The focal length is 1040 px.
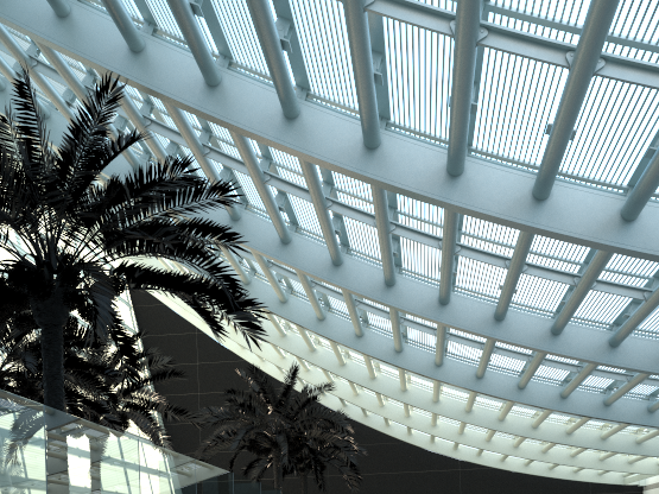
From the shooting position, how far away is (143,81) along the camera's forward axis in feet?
40.5

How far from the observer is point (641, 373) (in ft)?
62.1

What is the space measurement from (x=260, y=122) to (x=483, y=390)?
41.4ft

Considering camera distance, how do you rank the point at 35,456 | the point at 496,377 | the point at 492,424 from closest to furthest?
the point at 35,456, the point at 496,377, the point at 492,424

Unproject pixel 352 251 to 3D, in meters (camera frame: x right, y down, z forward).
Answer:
(0.38, 0.09, 18.09)

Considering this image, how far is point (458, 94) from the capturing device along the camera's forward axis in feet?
32.0

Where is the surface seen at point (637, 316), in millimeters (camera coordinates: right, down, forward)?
(4397, 983, 15027)

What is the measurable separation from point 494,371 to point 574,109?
14486mm

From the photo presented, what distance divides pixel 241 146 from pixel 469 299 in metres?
5.41

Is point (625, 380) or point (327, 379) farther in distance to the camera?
point (327, 379)

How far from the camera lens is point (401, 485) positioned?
4095cm

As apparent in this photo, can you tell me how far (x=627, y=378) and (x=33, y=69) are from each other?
1185cm

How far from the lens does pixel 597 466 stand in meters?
34.1

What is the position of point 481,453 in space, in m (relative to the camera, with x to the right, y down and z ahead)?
(5.84, 7.73, 39.10)

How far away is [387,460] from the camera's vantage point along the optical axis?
135ft

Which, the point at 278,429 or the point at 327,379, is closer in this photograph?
the point at 278,429

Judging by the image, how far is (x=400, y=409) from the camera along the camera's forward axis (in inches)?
1388

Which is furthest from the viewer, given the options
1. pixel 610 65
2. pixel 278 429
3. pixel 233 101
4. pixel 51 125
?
pixel 278 429

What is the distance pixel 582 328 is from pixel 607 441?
40.8 ft

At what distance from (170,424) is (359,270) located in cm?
2659

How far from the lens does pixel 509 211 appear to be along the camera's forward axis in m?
11.5

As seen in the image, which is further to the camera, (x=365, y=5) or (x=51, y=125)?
(x=51, y=125)

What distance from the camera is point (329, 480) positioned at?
4128 cm
